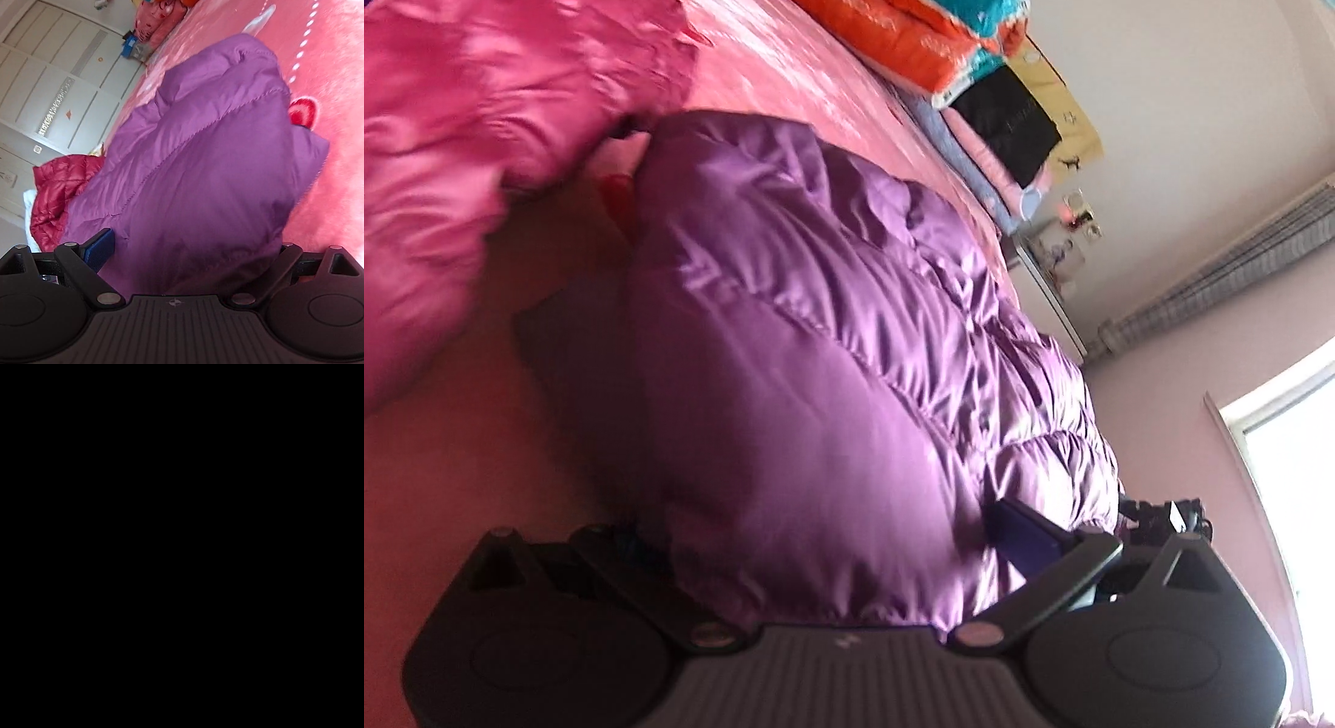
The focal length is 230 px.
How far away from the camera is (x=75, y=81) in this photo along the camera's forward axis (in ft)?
7.488

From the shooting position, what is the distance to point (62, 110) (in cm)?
229.9

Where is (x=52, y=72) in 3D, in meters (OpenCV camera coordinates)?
(-1.535, -1.286, 2.151)

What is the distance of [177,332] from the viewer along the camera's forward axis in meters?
0.048

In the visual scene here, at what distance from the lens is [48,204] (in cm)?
66.3

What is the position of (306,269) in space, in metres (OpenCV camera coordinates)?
(0.051, 0.036, 0.080)

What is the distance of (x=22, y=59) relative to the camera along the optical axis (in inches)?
76.85

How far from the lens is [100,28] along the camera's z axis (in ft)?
7.294

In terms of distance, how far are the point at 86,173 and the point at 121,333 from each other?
2.394 ft

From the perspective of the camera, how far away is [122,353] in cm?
4.0

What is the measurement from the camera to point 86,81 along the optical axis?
2.328 m

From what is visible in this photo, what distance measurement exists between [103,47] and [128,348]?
2.964 metres

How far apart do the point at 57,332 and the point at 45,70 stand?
9.688 ft

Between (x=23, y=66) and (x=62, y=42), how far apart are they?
541 millimetres

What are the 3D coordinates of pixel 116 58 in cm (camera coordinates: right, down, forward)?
(-79.2, -148.8, 239.2)

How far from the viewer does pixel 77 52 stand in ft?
7.223

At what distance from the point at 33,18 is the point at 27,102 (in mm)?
1156

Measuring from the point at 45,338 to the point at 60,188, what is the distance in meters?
0.727
